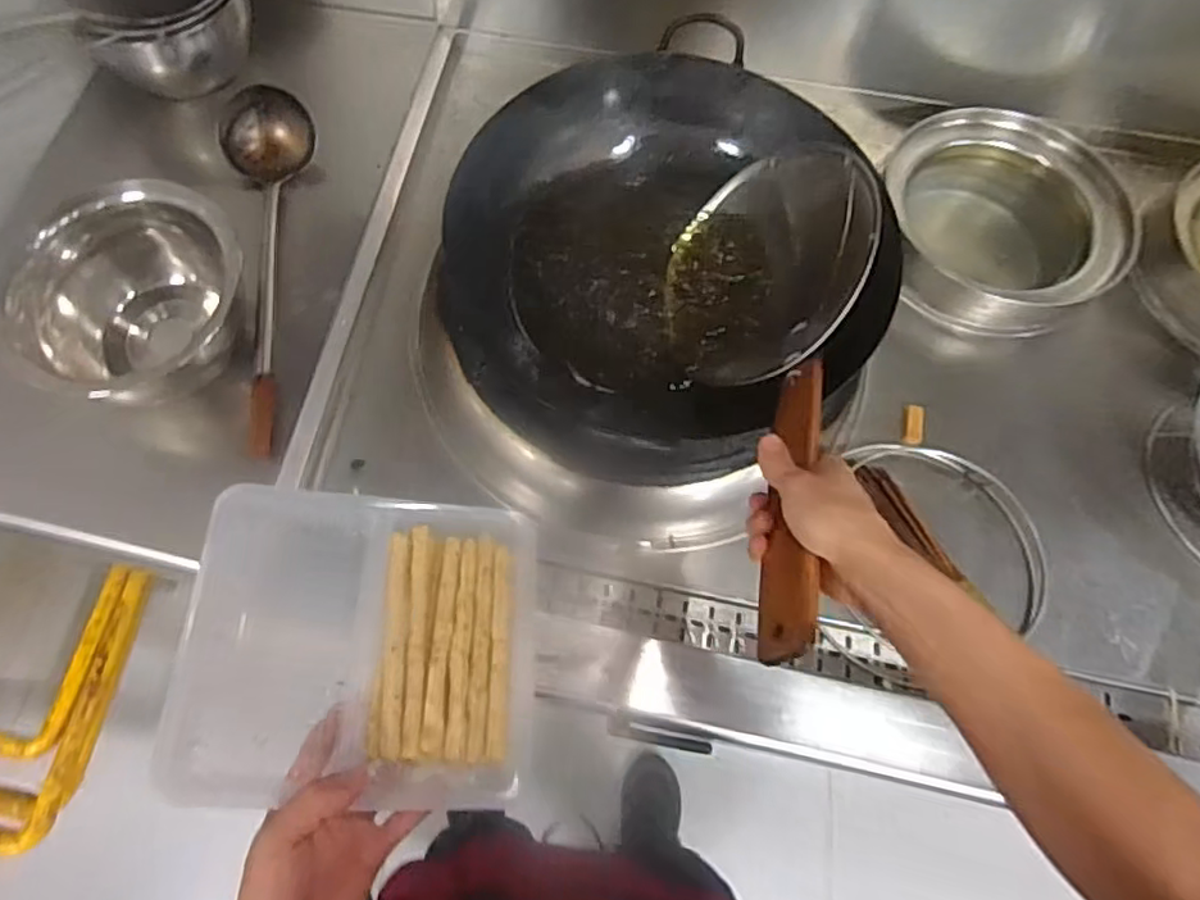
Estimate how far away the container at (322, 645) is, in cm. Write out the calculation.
Edge pixels: (176, 650), (532, 650)
True size ≈ 25.1 cm
Size in the image = 532 - 176 = 356 px
Focal length ≈ 730 px
Depth = focal length * true size / size in the image = 730 * 25.1 / 356 = 51.5 cm
